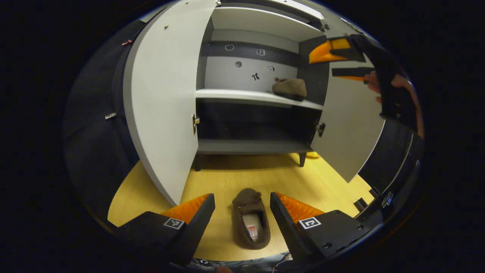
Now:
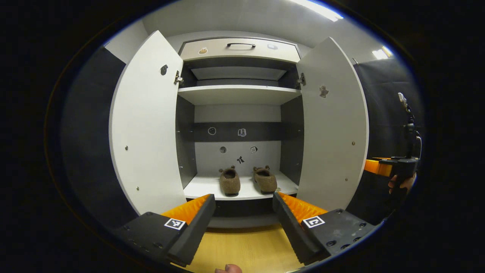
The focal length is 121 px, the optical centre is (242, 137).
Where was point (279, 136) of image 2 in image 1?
[295, 64]
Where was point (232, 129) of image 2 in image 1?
[251, 49]
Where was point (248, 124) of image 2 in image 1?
[268, 48]
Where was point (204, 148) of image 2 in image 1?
[218, 61]
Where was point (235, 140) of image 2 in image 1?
[252, 57]
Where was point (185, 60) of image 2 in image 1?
out of view
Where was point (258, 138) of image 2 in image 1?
[276, 60]
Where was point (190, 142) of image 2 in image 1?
[205, 52]
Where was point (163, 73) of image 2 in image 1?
out of view
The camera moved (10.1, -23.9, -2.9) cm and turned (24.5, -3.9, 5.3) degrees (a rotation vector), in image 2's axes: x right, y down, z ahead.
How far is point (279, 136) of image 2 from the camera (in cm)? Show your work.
In image 1: (295, 64)
Lens distortion: too large to triangulate
Depth ≈ 69.6 cm
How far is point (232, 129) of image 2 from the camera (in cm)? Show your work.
In image 1: (251, 49)
Lens distortion: too large to triangulate
Depth ≈ 66.9 cm
